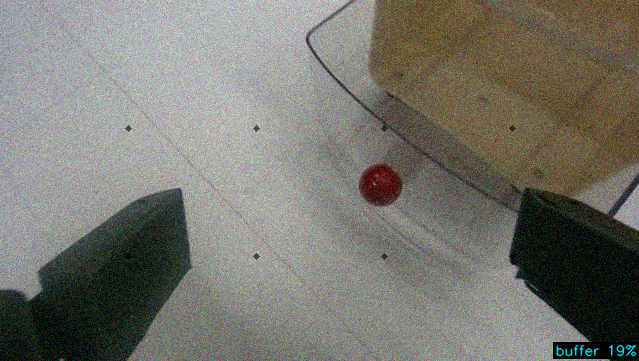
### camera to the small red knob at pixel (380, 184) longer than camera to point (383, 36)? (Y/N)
N.

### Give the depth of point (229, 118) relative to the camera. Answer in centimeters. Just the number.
22.0

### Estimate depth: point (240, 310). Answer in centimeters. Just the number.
17.0

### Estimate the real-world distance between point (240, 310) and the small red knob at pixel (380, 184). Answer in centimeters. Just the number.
10.1

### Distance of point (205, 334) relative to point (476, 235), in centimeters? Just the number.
15.1

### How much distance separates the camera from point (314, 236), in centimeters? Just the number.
18.2

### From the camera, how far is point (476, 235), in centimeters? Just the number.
17.5

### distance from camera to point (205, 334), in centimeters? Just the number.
16.7

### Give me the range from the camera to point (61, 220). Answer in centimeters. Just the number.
20.0

